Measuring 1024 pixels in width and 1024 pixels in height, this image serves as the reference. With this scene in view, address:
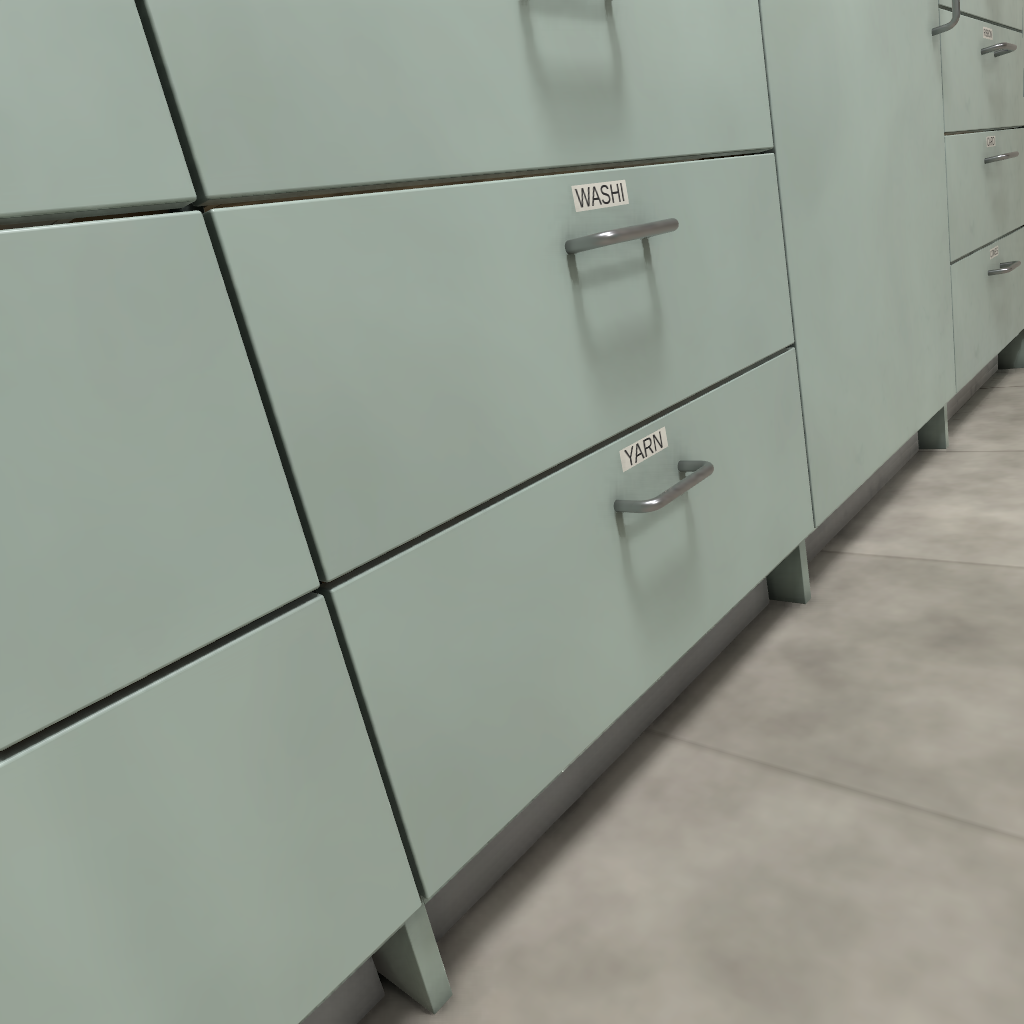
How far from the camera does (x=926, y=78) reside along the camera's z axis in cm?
112.1

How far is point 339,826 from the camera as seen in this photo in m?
0.43

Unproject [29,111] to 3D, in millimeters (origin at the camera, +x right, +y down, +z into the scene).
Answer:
(-193, -160, 304)

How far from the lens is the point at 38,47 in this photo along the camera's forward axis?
12.01 inches

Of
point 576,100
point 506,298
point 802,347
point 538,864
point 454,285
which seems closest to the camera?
point 454,285

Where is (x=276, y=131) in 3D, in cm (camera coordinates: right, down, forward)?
(-11.8, -19.1, 38.1)

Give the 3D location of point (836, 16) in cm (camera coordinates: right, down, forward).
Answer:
(37.4, -57.1, 87.4)

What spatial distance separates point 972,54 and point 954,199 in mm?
270

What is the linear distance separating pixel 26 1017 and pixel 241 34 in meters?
0.45

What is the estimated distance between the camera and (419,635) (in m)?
0.46

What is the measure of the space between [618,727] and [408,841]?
0.31 m

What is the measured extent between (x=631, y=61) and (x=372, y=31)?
0.848 ft

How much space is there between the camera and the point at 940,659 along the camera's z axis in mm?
769

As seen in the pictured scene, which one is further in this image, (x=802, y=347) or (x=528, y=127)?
(x=802, y=347)

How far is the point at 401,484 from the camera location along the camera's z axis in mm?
449

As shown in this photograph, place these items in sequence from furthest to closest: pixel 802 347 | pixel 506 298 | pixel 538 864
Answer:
pixel 802 347, pixel 538 864, pixel 506 298

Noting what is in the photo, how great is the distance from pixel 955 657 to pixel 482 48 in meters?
0.70

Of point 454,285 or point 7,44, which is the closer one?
point 7,44

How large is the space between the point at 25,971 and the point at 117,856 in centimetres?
5.1

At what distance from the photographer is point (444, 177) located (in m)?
0.46

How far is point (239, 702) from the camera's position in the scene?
381mm

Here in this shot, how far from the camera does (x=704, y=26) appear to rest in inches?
26.31

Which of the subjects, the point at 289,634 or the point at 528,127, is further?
the point at 528,127
